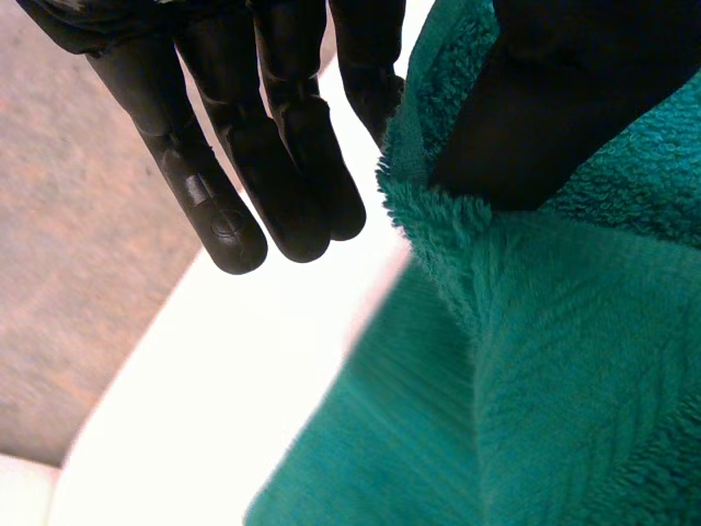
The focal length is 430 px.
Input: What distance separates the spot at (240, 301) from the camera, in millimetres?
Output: 353 mm
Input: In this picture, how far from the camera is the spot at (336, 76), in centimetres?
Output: 51.2 cm
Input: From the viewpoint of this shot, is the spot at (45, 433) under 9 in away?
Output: no
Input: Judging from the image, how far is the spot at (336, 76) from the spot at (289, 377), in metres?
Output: 0.397 m
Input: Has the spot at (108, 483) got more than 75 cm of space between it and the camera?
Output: no
